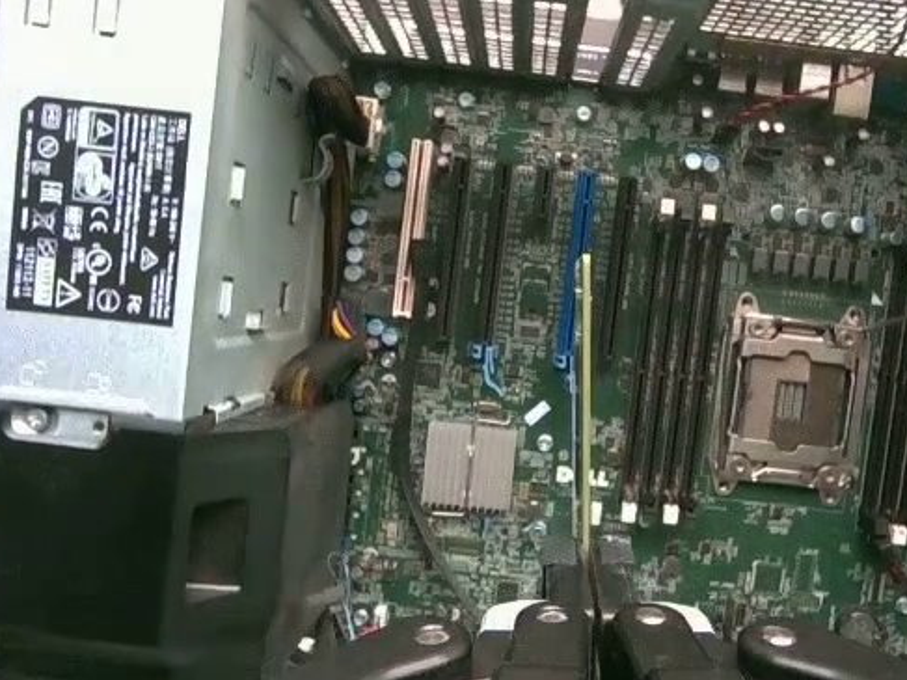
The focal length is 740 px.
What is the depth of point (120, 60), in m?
0.215
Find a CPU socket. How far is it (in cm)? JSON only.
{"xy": [790, 373], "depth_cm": 36.8}
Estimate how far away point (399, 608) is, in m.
0.372
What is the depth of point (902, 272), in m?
0.369
